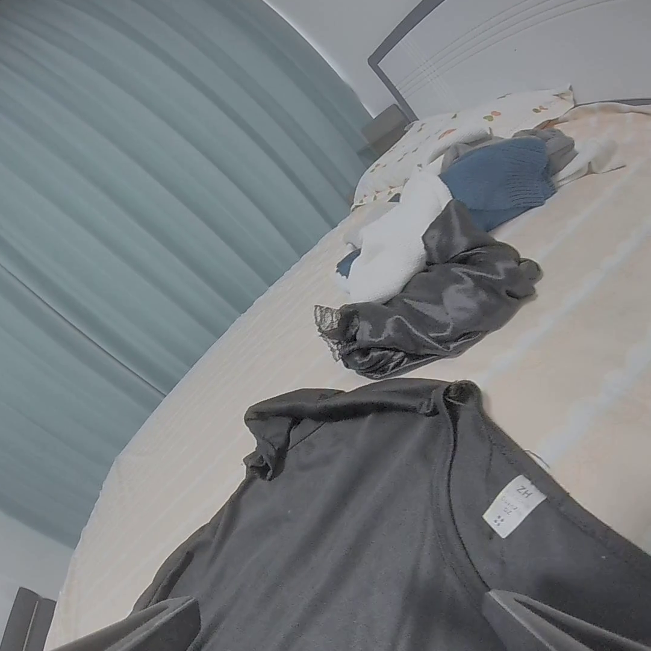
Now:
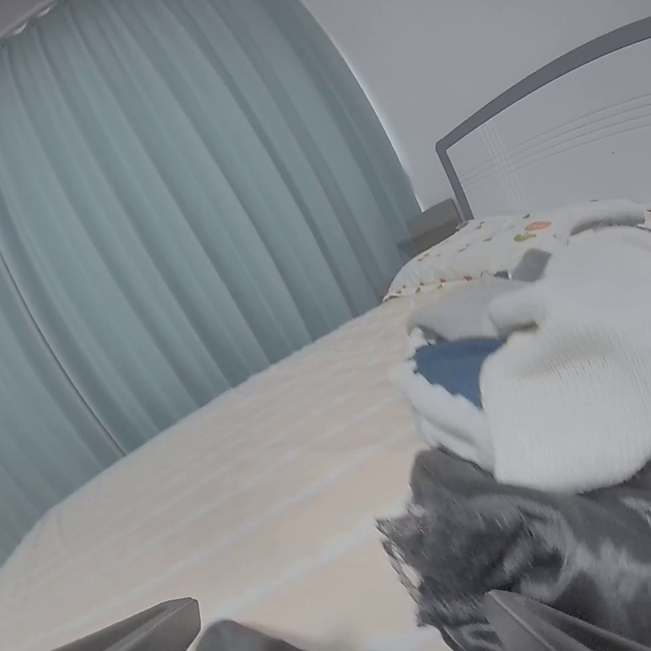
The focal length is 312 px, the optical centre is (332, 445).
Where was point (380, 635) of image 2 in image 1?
[332, 379]
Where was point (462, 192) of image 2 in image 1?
[402, 97]
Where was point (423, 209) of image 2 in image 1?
[373, 116]
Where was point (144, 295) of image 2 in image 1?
[146, 260]
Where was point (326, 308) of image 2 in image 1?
[305, 226]
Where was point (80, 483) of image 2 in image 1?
[135, 434]
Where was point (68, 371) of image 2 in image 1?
[99, 344]
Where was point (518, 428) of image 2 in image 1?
[356, 286]
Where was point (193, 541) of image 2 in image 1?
[249, 396]
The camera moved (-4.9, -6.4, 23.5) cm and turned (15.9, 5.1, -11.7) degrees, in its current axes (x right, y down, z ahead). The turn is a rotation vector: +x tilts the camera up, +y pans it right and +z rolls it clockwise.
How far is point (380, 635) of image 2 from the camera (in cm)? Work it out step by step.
Same point in image 1: (332, 379)
Lens distortion: too large to triangulate
Depth: about 12.9 cm
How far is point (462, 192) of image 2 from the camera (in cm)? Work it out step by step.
Same point in image 1: (402, 97)
Lens distortion: too large to triangulate
Depth: about 85.2 cm
